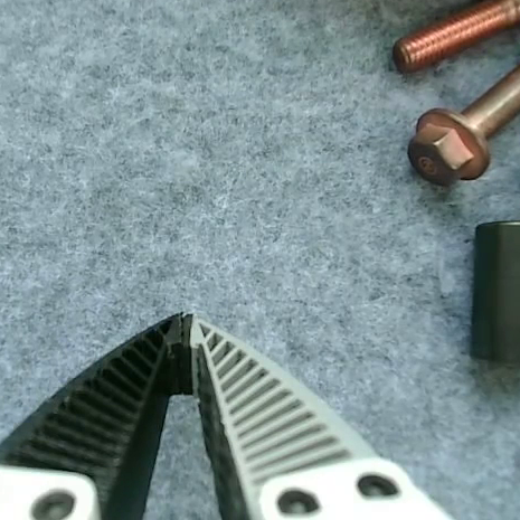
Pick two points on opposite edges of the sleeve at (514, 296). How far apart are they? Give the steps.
Real size ≈ 3.3 cm
Edges: (513, 364), (516, 221)
Size in the image = sqrt((516 - 513)^2 + (364 - 221)^2) = 143 px
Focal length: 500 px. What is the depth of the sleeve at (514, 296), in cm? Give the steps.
Distance = focal length * real size / size in the image = 500 * 3.3 / 143 = 11.5 cm
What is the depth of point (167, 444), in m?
0.13
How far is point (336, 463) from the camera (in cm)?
7.9
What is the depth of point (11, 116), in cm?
13.7
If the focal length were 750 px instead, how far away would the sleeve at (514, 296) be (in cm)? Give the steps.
Distance = focal length * real size / size in the image = 750 * 3.3 / 143 = 17.3 cm
